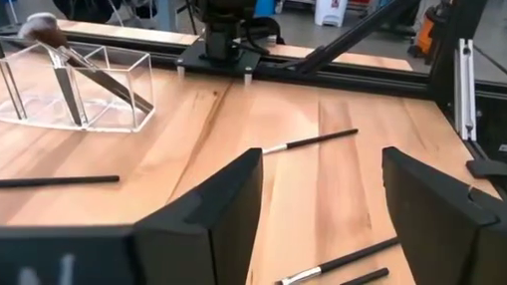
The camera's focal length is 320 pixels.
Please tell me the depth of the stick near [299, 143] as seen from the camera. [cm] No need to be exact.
Looks like 38 cm.

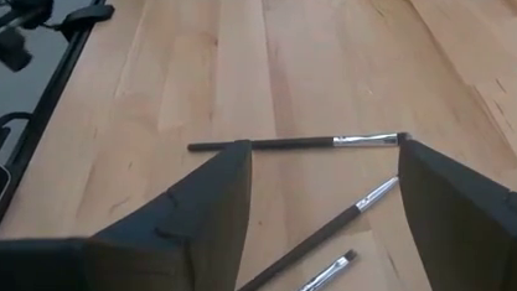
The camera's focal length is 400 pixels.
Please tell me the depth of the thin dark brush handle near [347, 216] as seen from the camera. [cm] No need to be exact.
Looks like 23 cm.

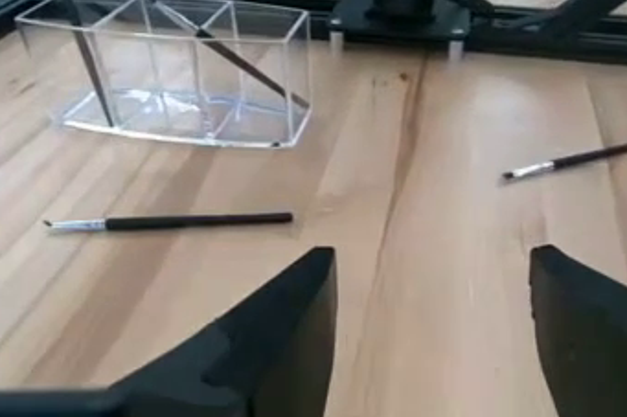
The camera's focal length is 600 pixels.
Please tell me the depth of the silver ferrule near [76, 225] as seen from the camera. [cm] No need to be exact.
Looks like 34 cm.

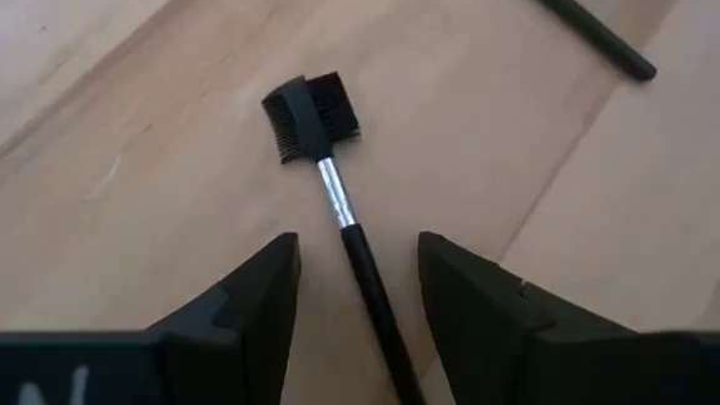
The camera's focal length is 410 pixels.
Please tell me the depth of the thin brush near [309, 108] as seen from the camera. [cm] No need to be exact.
Looks like 11 cm.

